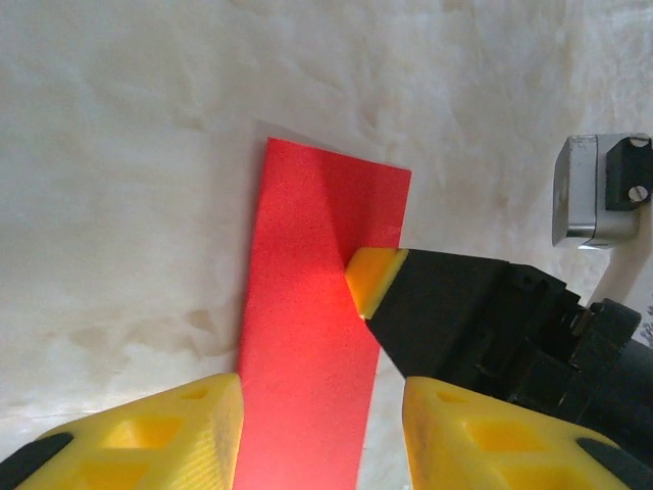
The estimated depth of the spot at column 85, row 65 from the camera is 110 mm.
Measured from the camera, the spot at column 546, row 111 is 306 mm away.
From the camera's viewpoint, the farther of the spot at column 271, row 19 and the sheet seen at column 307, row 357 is the sheet seen at column 307, row 357.
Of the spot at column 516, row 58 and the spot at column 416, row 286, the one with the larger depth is the spot at column 516, row 58.
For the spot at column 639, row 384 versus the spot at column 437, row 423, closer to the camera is the spot at column 437, row 423.
